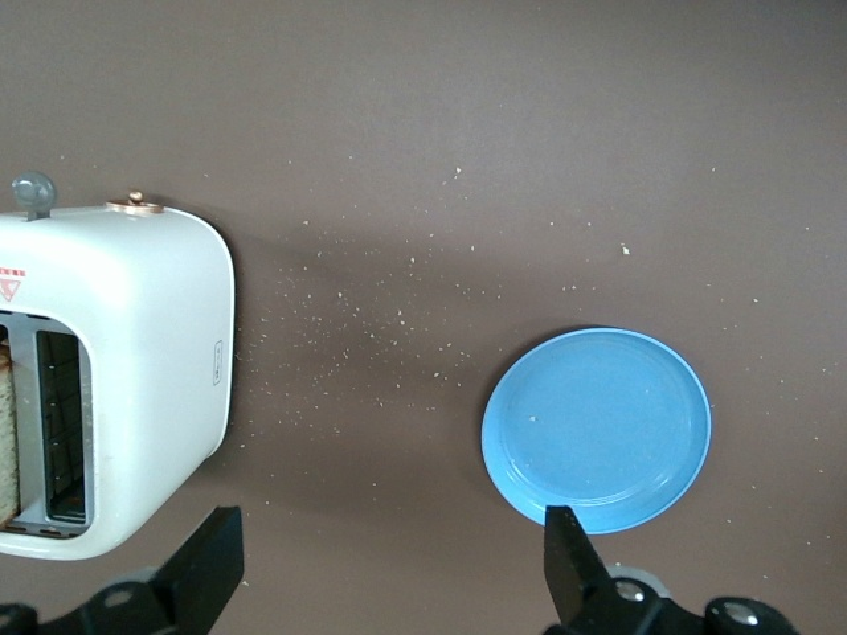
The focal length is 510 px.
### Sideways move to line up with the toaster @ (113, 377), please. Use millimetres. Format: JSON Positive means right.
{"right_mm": -174}

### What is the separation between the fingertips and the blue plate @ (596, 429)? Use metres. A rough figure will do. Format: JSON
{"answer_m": 0.34}

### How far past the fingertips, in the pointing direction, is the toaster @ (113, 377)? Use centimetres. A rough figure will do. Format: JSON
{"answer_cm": 13}

